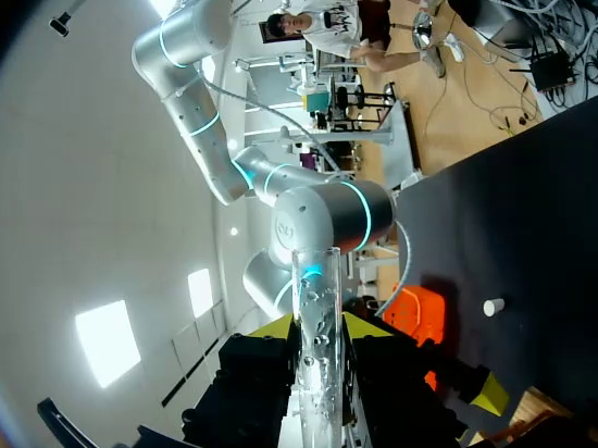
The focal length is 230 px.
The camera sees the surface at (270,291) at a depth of 0.310 m.
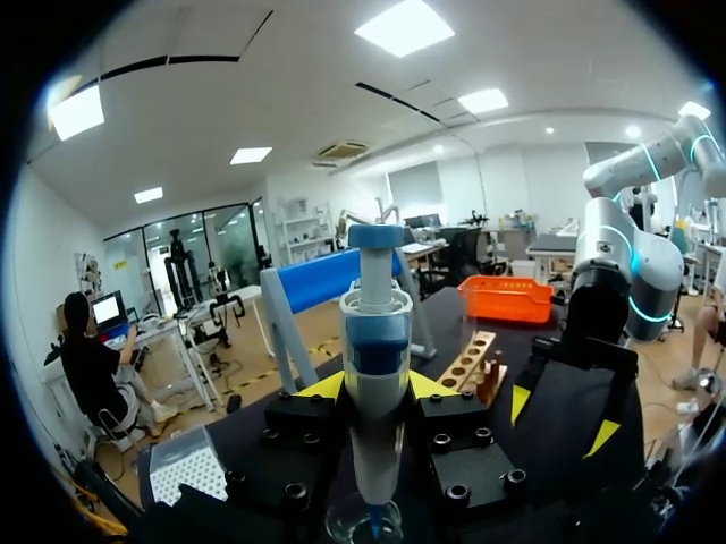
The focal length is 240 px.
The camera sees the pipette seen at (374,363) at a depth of 0.098 m.
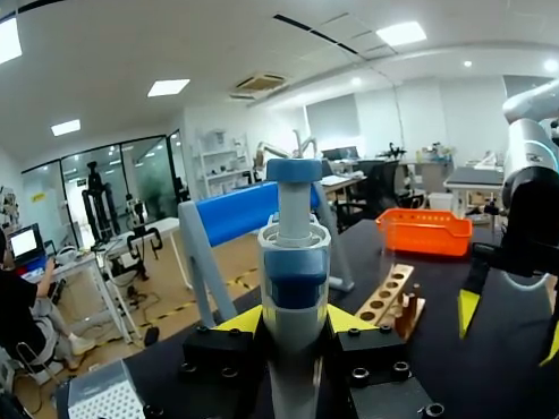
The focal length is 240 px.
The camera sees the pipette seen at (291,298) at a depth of 0.097 m.
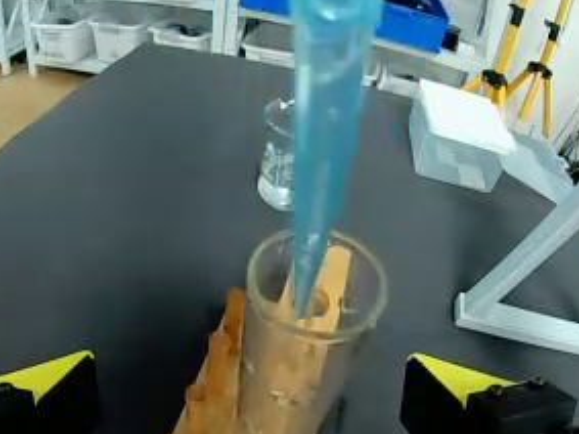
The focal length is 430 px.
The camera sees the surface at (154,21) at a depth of 2.008 m.
